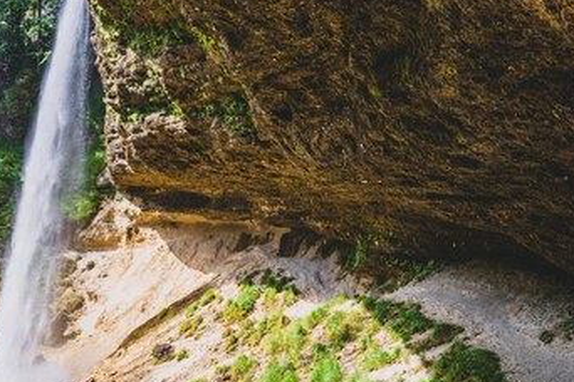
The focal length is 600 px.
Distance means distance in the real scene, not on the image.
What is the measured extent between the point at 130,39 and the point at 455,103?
8.05 meters

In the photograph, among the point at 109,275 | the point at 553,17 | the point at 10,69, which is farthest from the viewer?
the point at 10,69

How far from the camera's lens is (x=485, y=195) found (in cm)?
1123

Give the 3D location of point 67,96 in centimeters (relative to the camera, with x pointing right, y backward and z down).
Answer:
(-1134, -3244, -492)

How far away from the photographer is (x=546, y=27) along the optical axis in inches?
249

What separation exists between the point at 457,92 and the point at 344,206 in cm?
859

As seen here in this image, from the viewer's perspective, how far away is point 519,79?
7229 millimetres

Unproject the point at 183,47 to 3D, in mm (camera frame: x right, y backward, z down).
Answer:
(-2042, -12333, -2865)

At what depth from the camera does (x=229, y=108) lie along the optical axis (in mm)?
13215

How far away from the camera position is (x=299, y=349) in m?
14.6

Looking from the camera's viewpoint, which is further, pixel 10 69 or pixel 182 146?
pixel 10 69

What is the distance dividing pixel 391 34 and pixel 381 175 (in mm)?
4109

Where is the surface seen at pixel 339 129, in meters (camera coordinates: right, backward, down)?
(0.94, -10.52, -1.06)

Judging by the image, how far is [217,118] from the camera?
44.2 ft

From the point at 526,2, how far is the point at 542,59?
3.84 feet

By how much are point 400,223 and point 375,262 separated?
228 centimetres

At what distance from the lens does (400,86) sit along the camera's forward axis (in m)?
8.53

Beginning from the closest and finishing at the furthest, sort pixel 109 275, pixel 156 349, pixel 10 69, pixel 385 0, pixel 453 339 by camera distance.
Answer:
pixel 385 0 → pixel 453 339 → pixel 156 349 → pixel 109 275 → pixel 10 69

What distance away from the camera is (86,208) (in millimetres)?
28362

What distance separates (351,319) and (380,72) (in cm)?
788

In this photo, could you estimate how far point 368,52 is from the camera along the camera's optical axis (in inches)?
335

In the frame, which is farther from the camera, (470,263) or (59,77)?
(59,77)

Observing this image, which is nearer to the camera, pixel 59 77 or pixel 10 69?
pixel 59 77
